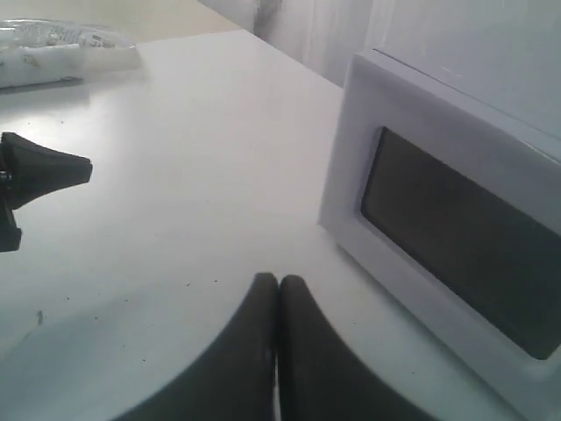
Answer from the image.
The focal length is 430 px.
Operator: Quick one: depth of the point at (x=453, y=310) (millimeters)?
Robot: It's about 429 millimeters away.
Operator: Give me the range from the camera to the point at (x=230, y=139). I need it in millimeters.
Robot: Estimated at 755 millimeters.
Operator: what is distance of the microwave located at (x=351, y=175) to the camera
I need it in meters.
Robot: Approximately 0.483 meters.
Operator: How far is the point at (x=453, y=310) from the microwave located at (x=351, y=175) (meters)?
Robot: ~0.171 meters
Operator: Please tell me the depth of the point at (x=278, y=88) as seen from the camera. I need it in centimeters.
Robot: 93.3 centimeters or so.
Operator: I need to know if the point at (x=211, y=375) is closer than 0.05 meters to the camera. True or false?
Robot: false
